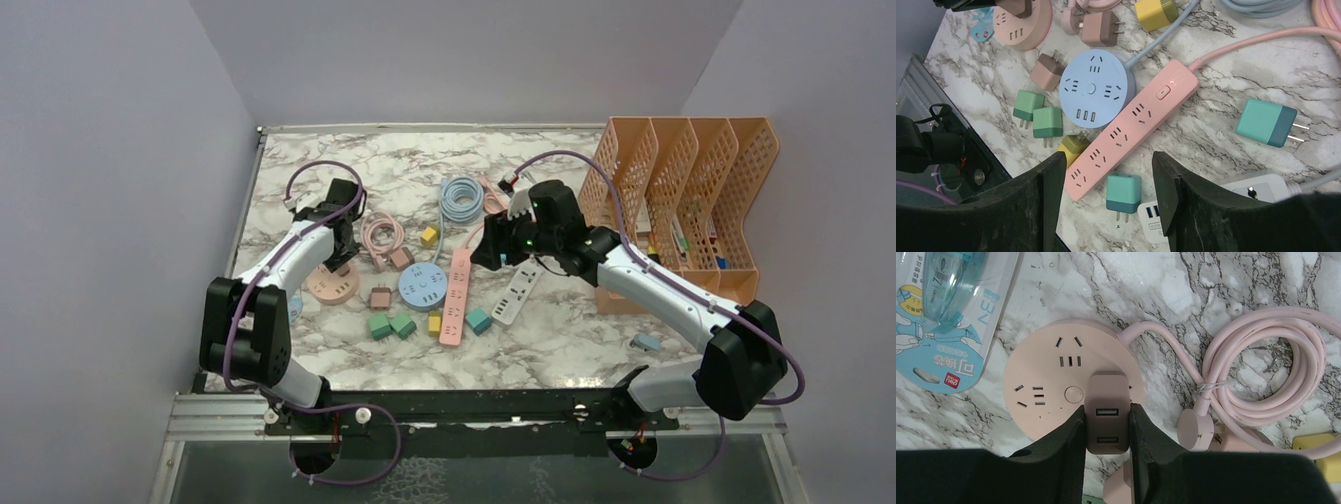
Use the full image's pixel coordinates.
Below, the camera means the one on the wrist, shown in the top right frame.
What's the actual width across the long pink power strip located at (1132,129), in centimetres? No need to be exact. 5
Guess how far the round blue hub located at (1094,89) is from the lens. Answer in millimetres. 306
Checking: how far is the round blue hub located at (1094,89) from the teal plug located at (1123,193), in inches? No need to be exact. 6
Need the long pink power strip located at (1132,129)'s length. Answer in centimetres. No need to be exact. 23
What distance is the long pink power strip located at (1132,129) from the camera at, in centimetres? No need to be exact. 28
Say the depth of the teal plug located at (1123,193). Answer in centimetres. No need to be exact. 29
